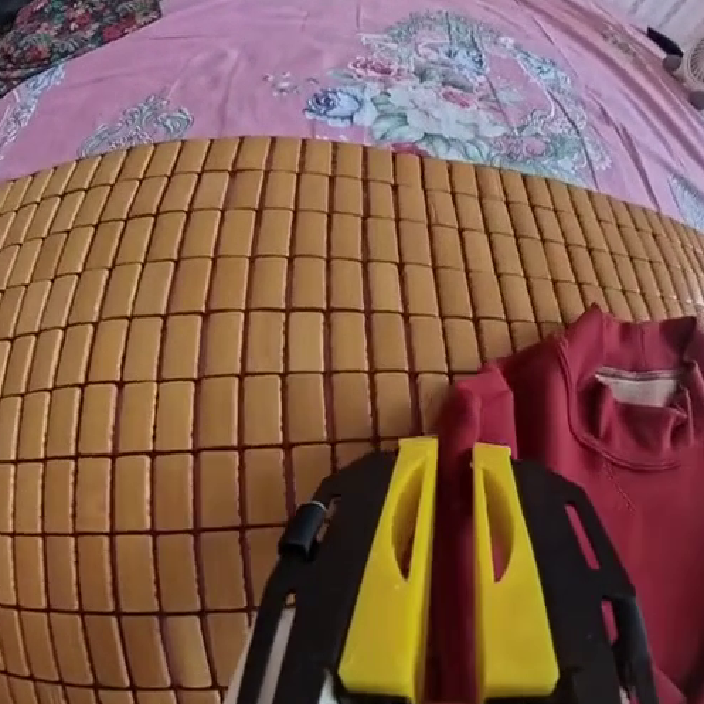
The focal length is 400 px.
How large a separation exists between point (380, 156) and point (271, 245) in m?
0.160

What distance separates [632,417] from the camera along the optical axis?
0.934ft

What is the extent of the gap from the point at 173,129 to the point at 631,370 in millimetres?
530

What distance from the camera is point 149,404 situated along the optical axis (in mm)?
271

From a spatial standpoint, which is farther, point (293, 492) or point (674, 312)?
point (674, 312)

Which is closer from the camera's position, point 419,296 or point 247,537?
point 247,537

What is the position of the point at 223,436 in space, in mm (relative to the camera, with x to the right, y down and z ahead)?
(-89, 54, 265)

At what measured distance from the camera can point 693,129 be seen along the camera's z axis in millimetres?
636

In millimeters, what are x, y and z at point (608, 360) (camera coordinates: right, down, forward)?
(226, -1, 308)

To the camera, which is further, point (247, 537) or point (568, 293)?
point (568, 293)

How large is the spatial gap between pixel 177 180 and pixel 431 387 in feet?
1.011

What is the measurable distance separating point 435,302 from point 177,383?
0.207 m

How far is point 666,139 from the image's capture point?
568 mm

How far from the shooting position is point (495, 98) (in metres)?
0.501

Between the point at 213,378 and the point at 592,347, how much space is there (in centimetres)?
30.4

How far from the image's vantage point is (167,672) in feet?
0.635

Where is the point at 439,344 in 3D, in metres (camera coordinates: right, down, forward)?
(0.068, -0.006, 0.308)

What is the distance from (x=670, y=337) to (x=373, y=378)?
1.025 feet

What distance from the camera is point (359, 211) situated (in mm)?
362

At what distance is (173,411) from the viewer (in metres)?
0.270

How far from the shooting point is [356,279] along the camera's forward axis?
1.076ft
